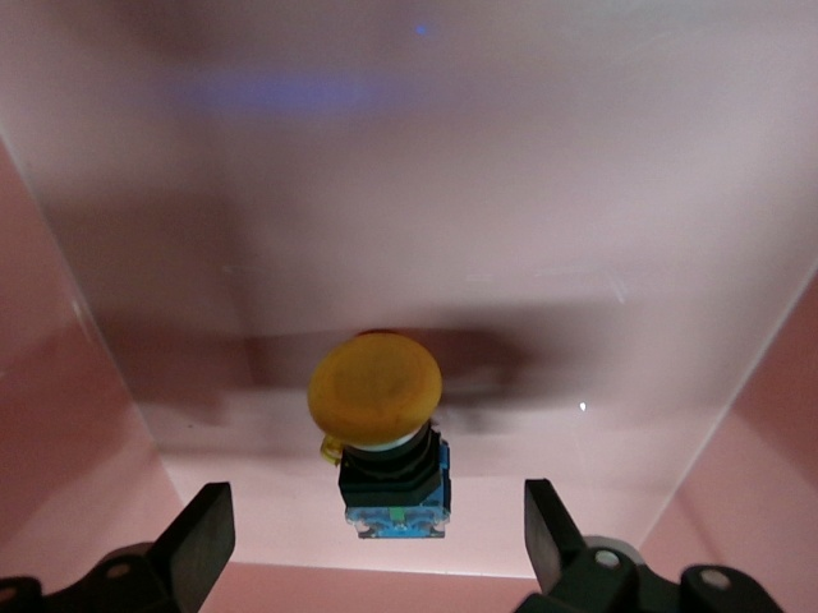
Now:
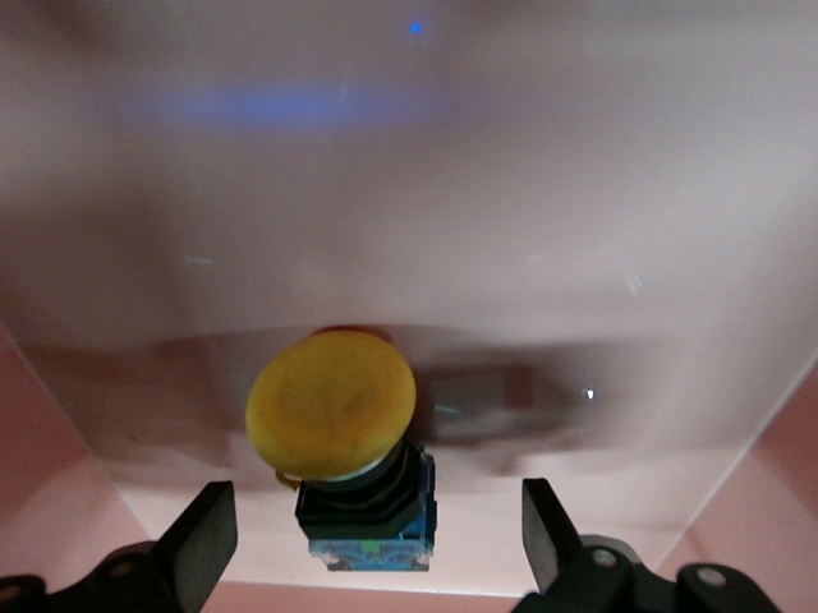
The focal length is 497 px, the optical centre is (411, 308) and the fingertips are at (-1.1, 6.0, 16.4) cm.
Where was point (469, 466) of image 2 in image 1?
[478, 451]
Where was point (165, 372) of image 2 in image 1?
[226, 362]
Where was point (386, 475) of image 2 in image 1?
[415, 449]
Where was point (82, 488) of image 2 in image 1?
[130, 460]
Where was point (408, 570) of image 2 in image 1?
[426, 537]
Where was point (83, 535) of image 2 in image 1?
[125, 506]
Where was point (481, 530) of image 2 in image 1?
[487, 511]
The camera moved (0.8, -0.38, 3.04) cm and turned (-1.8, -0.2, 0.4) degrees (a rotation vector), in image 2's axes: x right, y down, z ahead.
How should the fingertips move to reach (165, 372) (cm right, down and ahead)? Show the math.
In image 1: (226, 362)
Lens distortion: small
Corrected for the turn = (226, 362) rotated by (1.8, 0.2, -0.4) degrees = (229, 347)
Disparity in x = 229 - 165 = 64 px
Pixels from centre = 229 - 411 = -182 px
Depth = (focal length * move right - pixels from centre * move ahead) / disparity = (497 * 0.8 - (-182) * 3.04) / 64 = (397.6 - (-553.28)) / 64 = 950.88 / 64 = 14.9 cm
Right of the camera = (x - centre x) * depth / focal length = (165 - 411) * 14.9 / 497 = -7.4 cm
Down from the camera = (y - centre y) * depth / focal length = (372 - 308) * 14.9 / 497 = 1.9 cm
Offset = (right, down, depth) - fingertips = (-7.4, 1.9, 14.9) - (-1.1, 6.0, 16.4) = (-6.3, -4.1, -1.5) cm
Would the fingertips close on that exact spot? no
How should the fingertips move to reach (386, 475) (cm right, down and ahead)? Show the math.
In image 1: (415, 449)
Lens distortion: small
Corrected for the turn = (415, 449) rotated by (1.8, 0.2, -0.4) degrees = (418, 432)
Disparity in y = 432 - 475 = -43 px
Pixels from centre = 432 - 308 = 124 px
Depth = (focal length * move down - pixels from centre * move ahead) / disparity = (497 * (-0.38) - 124 * 3.04) / (-43) = (-188.86 - 376.96) / (-43) = -565.82 / (-43) = 13.2 cm
Right of the camera = (x - centre x) * depth / focal length = (386 - 411) * 13.2 / 497 = -0.7 cm
Down from the camera = (y - centre y) * depth / focal length = (475 - 308) * 13.2 / 497 = 4.4 cm
Offset = (right, down, depth) - fingertips = (-0.7, 4.4, 13.2) - (-1.1, 6.0, 16.4) = (0.4, -1.6, -3.2) cm
Would the fingertips close on that exact spot? no
